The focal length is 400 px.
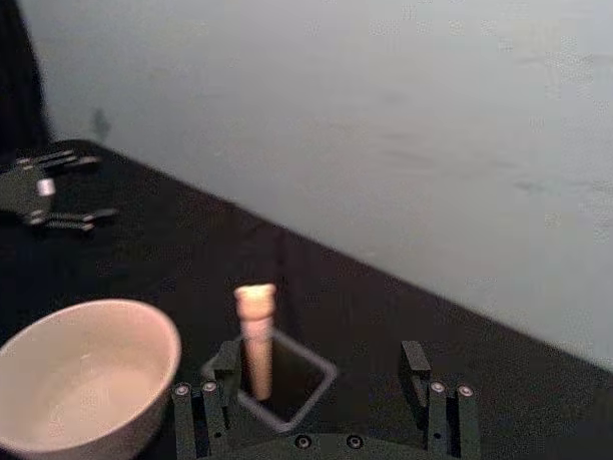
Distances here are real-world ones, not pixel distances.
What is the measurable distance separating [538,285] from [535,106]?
0.191 meters

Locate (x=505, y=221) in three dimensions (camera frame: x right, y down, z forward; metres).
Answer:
(0.214, -0.009, 0.424)

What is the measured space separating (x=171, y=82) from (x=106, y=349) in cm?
44.4

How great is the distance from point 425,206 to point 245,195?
0.293 meters

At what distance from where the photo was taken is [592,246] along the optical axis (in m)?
0.387

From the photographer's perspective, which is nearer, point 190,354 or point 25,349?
point 25,349

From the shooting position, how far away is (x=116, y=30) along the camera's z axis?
2.135 ft

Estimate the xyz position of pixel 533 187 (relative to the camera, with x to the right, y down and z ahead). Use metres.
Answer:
(0.227, -0.042, 0.395)

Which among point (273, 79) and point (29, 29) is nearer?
point (273, 79)

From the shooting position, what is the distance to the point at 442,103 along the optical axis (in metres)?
0.411

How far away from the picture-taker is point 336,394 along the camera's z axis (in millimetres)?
366

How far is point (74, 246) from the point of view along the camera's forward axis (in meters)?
0.519

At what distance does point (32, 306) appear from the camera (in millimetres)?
423

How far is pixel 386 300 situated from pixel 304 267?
0.112 m

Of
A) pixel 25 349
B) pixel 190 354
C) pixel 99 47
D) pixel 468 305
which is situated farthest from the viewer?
pixel 99 47

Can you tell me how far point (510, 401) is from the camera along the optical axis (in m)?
0.375

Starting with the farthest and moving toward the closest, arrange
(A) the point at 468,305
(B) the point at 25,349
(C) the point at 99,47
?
(C) the point at 99,47 > (A) the point at 468,305 > (B) the point at 25,349

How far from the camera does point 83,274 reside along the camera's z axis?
475 mm

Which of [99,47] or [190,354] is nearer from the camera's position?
[190,354]

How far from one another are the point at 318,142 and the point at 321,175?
4.5 cm

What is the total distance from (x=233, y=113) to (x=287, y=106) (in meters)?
0.101

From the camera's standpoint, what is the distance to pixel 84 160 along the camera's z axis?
42.0 centimetres

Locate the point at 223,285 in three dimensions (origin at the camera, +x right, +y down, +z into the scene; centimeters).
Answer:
(-10.1, 6.7, 47.9)
